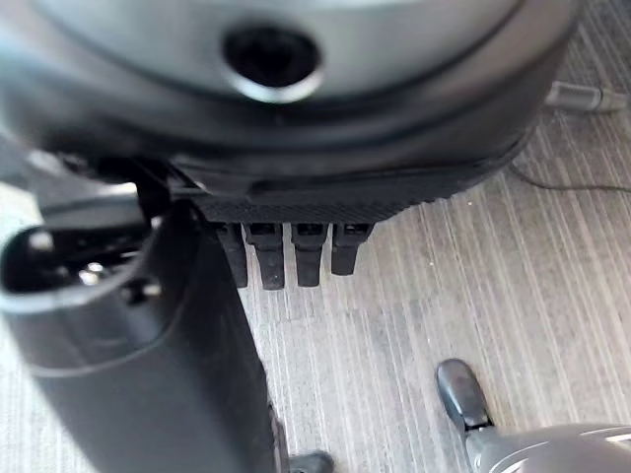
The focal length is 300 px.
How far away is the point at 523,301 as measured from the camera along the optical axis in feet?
1.985

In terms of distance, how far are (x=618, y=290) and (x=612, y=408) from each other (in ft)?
0.733

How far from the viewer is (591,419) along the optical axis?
550mm

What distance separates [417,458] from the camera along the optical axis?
1.854 ft

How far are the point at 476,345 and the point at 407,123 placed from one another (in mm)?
669

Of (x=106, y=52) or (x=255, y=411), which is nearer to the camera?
(x=106, y=52)

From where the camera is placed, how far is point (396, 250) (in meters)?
0.657

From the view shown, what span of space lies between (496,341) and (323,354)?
35.0 cm

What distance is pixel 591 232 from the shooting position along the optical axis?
608 millimetres

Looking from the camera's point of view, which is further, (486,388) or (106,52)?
(486,388)

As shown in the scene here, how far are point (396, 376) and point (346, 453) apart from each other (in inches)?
7.12

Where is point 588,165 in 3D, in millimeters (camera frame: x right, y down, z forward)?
(588, -175, 634)

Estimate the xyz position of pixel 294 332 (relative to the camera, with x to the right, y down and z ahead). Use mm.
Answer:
(-42, 185, 641)

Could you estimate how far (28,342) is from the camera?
0.134 feet

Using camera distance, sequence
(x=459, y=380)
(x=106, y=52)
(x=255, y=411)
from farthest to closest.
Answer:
(x=459, y=380) → (x=255, y=411) → (x=106, y=52)

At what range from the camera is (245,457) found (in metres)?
0.064

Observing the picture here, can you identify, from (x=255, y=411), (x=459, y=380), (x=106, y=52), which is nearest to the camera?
(x=106, y=52)

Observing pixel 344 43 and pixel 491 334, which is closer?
pixel 344 43

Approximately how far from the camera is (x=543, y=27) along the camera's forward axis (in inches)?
1.73

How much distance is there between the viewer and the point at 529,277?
0.611 metres

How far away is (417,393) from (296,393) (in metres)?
0.243

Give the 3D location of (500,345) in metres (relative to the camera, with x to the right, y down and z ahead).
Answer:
(0.373, 0.197, 0.596)

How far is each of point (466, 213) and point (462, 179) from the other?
2.169 ft
